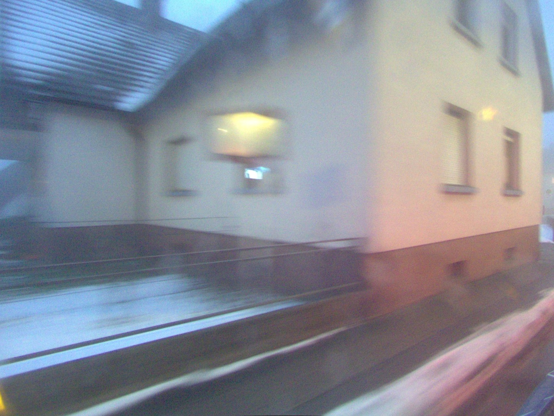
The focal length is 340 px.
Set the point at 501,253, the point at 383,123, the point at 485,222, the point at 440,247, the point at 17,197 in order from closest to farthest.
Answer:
1. the point at 383,123
2. the point at 440,247
3. the point at 485,222
4. the point at 501,253
5. the point at 17,197

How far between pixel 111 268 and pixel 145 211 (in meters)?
2.96

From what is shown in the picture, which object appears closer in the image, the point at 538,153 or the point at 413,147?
the point at 413,147

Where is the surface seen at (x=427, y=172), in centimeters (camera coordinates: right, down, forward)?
(226, -51, 513)

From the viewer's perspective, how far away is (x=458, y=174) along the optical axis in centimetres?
617

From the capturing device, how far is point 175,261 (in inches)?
346

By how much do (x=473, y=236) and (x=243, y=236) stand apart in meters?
4.26

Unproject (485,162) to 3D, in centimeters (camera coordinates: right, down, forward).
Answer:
(423, -88, 689)

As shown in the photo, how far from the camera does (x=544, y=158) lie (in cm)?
920

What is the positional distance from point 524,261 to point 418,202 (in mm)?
5308

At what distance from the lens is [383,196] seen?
4372 millimetres

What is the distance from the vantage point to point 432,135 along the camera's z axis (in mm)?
5230

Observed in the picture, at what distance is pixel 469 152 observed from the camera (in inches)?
248

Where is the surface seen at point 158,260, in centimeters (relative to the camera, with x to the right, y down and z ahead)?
(-321, 137, 937)

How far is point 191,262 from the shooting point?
828 cm

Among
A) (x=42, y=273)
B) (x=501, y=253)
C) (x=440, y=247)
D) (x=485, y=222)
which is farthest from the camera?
(x=42, y=273)

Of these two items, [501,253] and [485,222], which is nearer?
[485,222]

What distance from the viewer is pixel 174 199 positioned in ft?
29.7

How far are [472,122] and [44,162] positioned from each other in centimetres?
1029

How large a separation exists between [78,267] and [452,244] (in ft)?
29.4

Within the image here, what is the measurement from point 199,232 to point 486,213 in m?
6.06

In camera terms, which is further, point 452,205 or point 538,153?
point 538,153

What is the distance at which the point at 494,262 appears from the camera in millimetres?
6914
